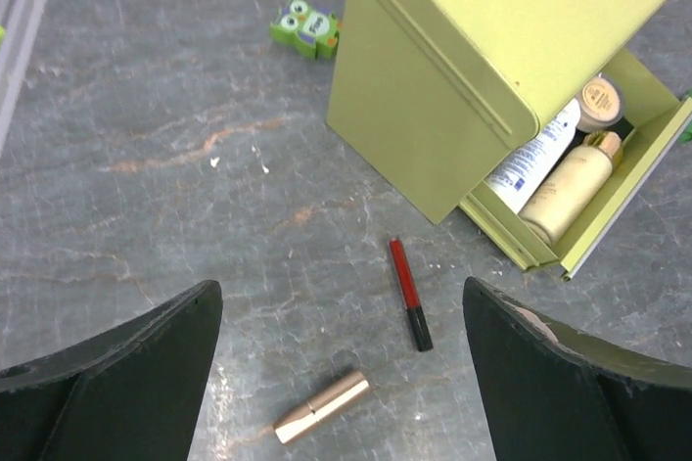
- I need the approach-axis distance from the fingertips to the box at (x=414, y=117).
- 19 centimeters
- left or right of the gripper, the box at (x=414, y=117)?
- right
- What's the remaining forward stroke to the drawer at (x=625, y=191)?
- 18 centimeters
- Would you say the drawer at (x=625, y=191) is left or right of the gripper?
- right
